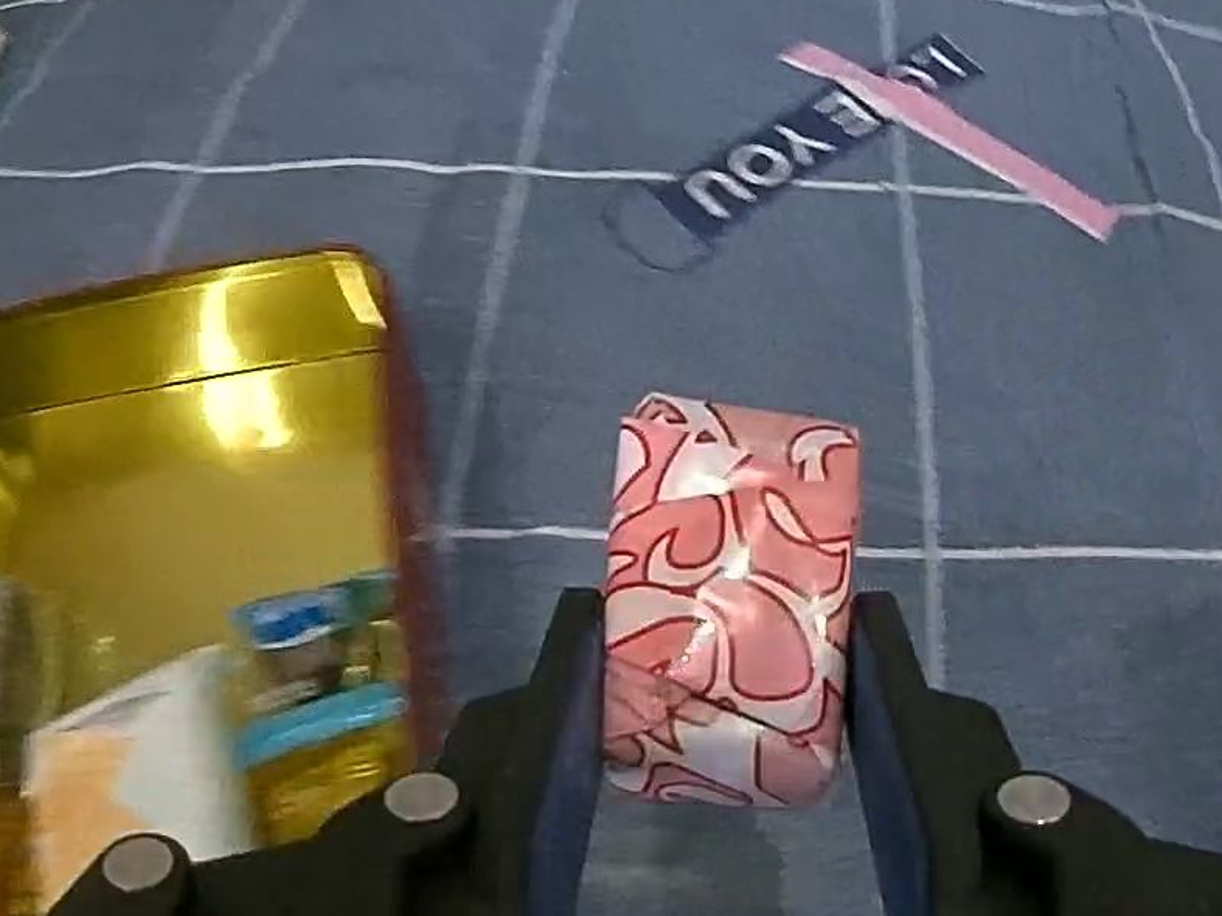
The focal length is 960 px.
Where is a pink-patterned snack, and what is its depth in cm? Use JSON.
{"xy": [736, 511], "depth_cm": 11.6}
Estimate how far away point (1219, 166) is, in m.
0.321
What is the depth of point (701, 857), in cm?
19.2
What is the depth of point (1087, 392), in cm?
26.4
